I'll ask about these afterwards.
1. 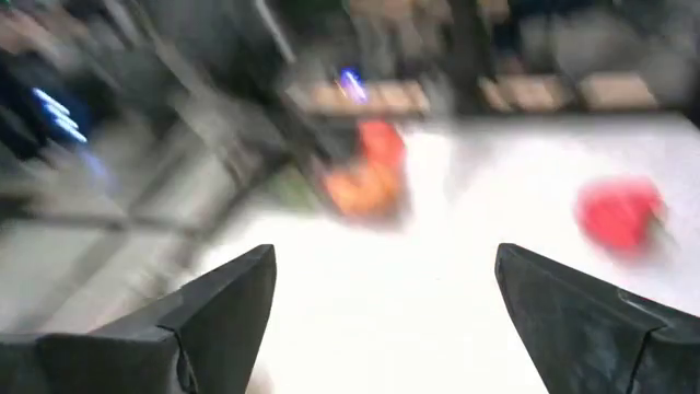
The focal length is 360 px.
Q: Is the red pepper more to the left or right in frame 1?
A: Right.
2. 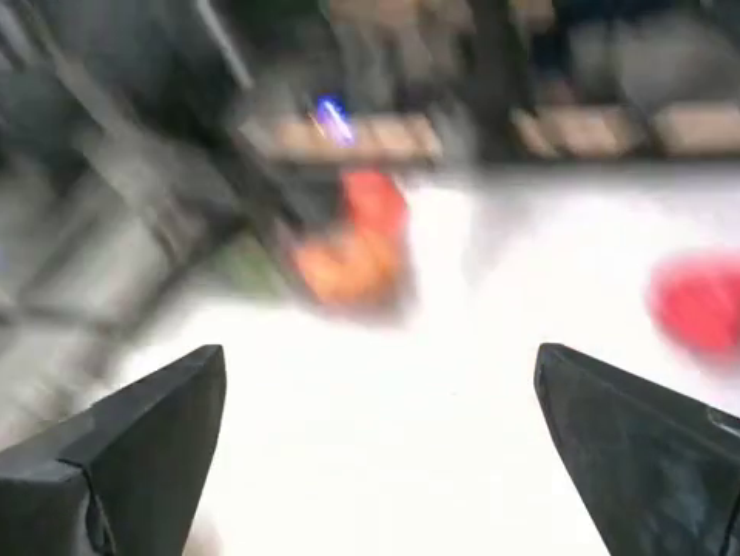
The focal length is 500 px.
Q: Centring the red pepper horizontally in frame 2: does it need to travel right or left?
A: Left.
